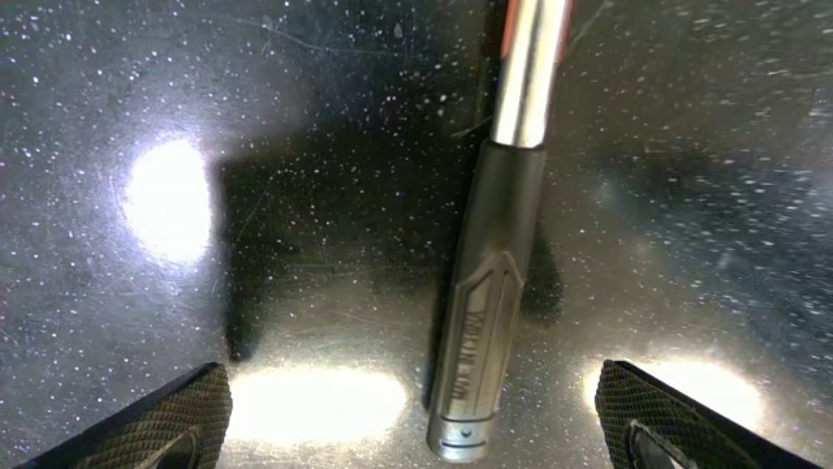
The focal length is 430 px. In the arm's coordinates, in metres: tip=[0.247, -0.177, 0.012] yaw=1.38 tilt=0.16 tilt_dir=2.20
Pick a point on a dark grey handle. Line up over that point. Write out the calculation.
Dark grey handle: pixel (482, 327)
Going straight down, the gripper lands at: (411, 346)
Error right in the picture ≈ 0.015 m
Error up in the picture ≈ 0.010 m
Picture right, in the arm's axes = (cos(yaw), sin(yaw)) = (cos(1.38), sin(1.38)) = (0.190, 0.982)
Picture up, in the arm's axes = (-sin(yaw), cos(yaw)) = (-0.982, 0.190)
Move = error right × picture right + error up × picture up = 0.015 × (0.190, 0.982) + 0.010 × (-0.982, 0.190) = (-0.007, 0.017) m
Target = tip + move = (0.247, -0.177) + (-0.007, 0.017) = (0.240, -0.160) m
Distance to move = √((-0.007)² + 0.017²) = 0.018 m
Lined up to begin with (within 0.02 m)? 0.018 < 0.02, so yes
